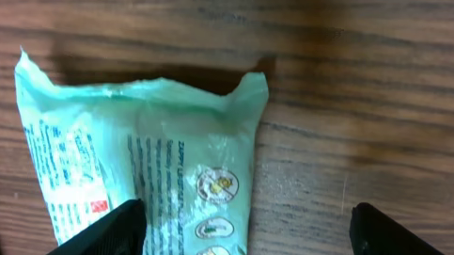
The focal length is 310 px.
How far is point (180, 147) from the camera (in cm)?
8.8
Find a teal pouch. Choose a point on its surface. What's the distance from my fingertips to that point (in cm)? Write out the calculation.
Where the fingertips would meet: at (249, 217), depth ≈ 9.5 cm
Teal pouch: at (145, 139), depth ≈ 8.9 cm
Forward = object depth - fingertip depth = 8.9 - 9.5 = -0.6 cm
Right of the fingertips ≈ -3.0 cm
Down from the fingertips ≈ -2.5 cm
Distance = √(forward² + right² + down²) = √((-0.6)² + (-3.0)² + (-2.5)²) = 4.0 cm
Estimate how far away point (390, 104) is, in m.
0.10
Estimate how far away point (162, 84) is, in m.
0.09
